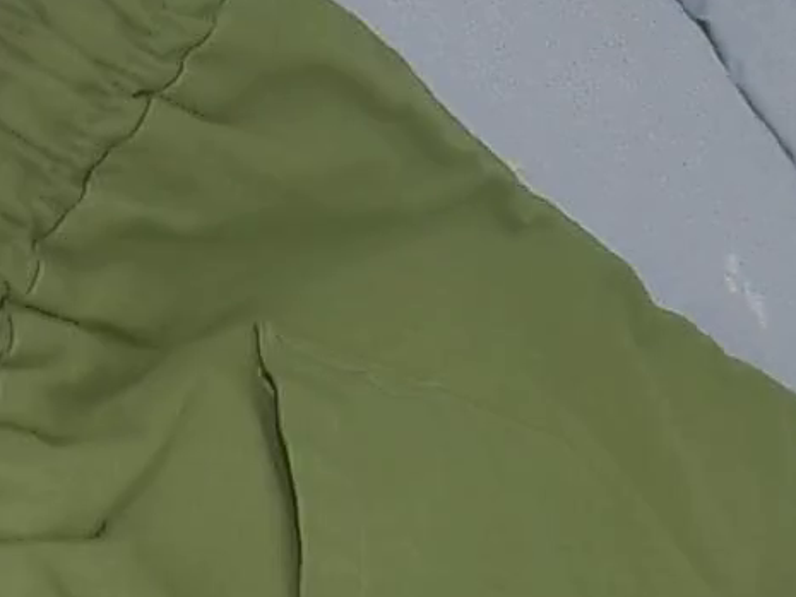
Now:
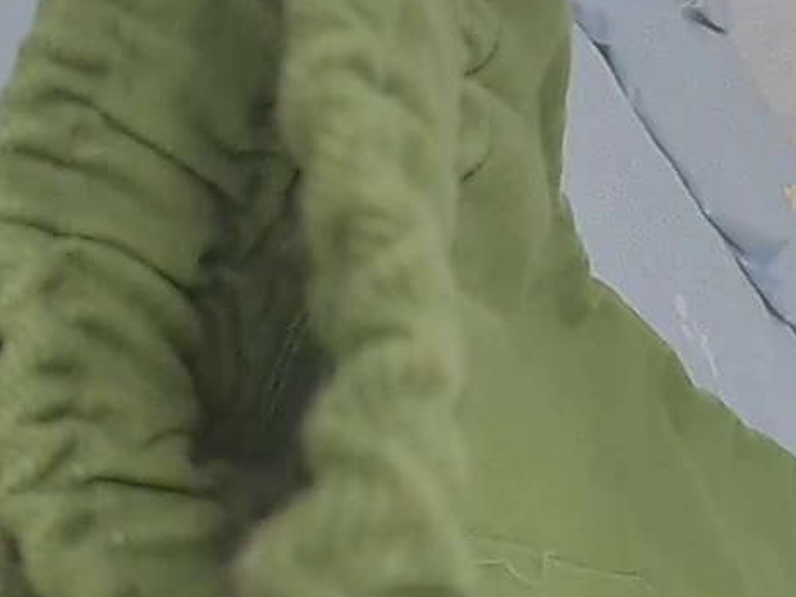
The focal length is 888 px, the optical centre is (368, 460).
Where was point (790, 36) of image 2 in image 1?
out of view
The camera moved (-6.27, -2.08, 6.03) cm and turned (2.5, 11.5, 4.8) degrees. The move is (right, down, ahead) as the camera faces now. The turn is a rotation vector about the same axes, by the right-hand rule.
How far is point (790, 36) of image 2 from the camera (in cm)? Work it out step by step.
In image 1: out of view, so can't triangulate
Estimated depth ~ 152.9 cm
